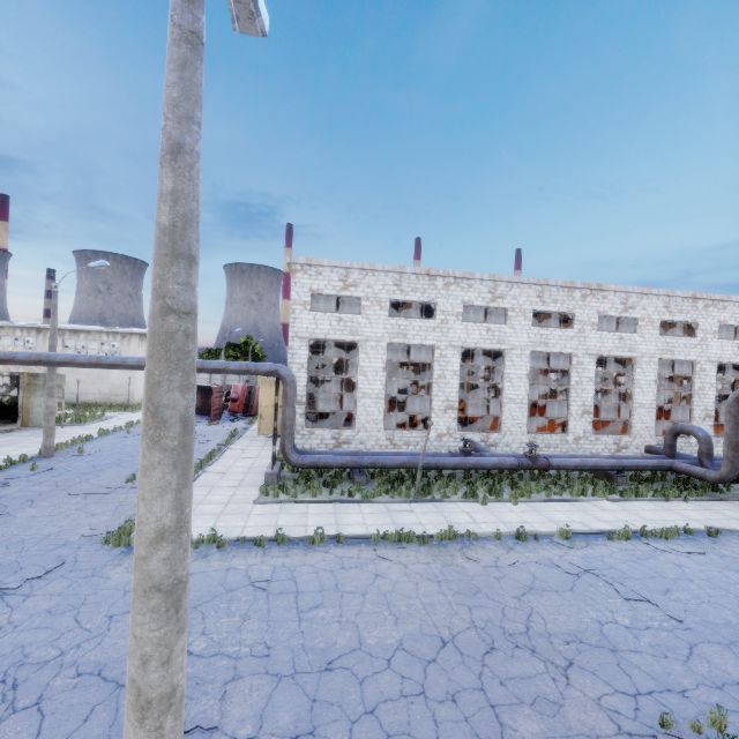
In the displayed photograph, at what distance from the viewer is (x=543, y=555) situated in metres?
11.1

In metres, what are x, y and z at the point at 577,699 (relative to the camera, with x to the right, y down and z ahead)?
(3.49, 5.52, 6.19)

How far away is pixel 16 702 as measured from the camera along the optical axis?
566 cm

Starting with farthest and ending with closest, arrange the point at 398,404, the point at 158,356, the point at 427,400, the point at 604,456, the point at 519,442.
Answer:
the point at 398,404 → the point at 427,400 → the point at 519,442 → the point at 604,456 → the point at 158,356

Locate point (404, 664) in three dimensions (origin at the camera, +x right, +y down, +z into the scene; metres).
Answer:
(0.64, 5.39, 6.75)

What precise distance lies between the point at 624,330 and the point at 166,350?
48589mm

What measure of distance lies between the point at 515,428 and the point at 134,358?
810 inches

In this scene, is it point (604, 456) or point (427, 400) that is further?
point (427, 400)

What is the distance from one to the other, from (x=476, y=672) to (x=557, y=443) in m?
19.2

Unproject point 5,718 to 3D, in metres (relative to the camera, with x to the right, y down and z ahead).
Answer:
(-5.33, 5.11, 5.40)

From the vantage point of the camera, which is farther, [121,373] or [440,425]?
[121,373]

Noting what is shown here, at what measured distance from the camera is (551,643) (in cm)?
745

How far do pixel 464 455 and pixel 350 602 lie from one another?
1152 cm

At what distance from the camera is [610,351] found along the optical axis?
2359 cm

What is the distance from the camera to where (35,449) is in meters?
20.4

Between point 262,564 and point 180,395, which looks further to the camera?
point 262,564

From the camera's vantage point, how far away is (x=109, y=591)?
332 inches

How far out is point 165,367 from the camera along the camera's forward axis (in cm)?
278

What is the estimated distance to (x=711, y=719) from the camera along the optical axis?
5.78 metres

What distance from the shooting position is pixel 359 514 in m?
13.6

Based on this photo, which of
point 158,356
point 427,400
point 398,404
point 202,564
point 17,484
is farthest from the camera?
point 398,404

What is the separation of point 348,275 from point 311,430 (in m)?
9.05

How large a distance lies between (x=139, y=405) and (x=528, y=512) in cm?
3914
